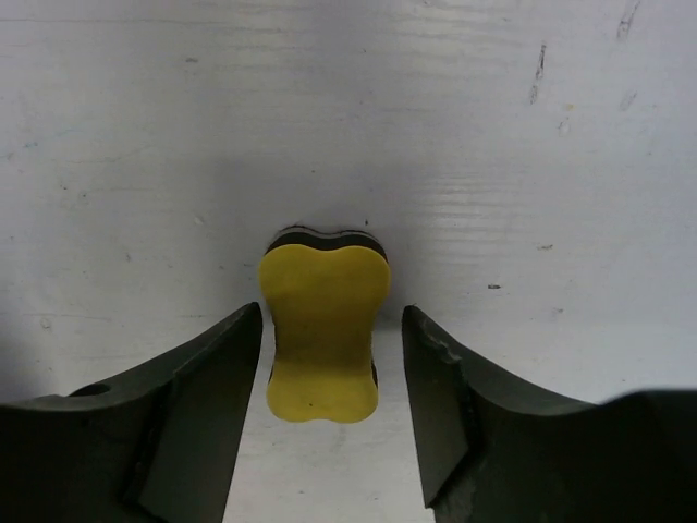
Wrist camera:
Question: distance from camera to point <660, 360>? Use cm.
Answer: 16.8 cm

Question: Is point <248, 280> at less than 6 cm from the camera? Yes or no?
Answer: no

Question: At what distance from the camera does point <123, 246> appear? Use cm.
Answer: 14.5 cm

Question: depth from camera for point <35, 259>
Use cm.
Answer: 14.7 cm

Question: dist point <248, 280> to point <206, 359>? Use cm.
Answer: 5.7 cm

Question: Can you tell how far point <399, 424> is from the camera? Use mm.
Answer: 184 mm

